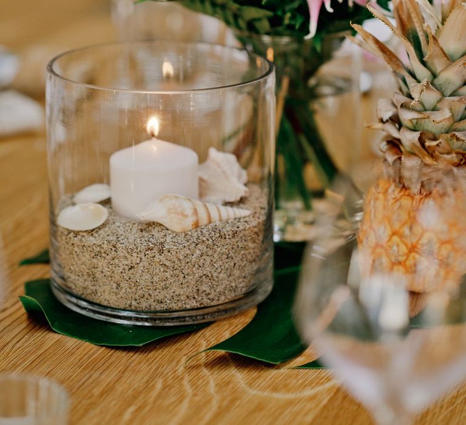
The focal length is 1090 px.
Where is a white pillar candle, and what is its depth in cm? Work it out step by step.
Location: (151, 174)
Edge pixels: (111, 190), (196, 156)
Span in the image = √((196 − 111)² + (190 − 156)²) = 92 px
Real span ≈ 6.0 cm
Depth = focal length × real span / span in the image = 1090 × 6.0 / 92 = 71.1 cm
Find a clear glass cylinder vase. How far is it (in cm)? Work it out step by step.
Location: (161, 180)
Edge pixels: (161, 44), (161, 323)
Span in the image = 323 − 44 = 279 px
Real span ≈ 18.6 cm
Depth = focal length × real span / span in the image = 1090 × 18.6 / 279 = 72.7 cm
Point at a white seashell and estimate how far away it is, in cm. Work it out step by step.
Location: (187, 213)
Edge pixels: (138, 214), (249, 213)
Span in the image = √((249 − 138)² + (214 − 213)²) = 111 px
Real span ≈ 7.2 cm
Depth = focal length × real span / span in the image = 1090 × 7.2 / 111 = 70.7 cm
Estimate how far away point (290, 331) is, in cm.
71.7
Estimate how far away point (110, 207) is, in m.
0.73
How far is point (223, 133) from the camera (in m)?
0.74
